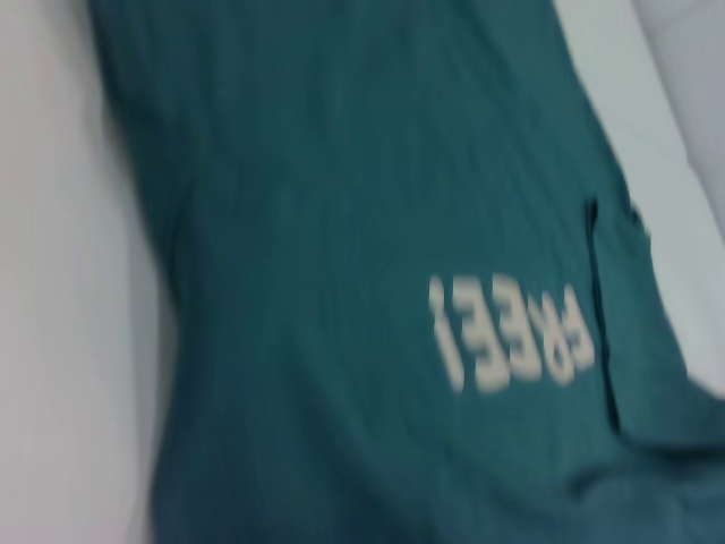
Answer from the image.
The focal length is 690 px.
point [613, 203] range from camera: 54.6 cm
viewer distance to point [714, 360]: 63.5 cm
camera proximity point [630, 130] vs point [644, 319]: point [644, 319]
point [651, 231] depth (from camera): 63.7 cm
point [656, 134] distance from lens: 77.4 cm
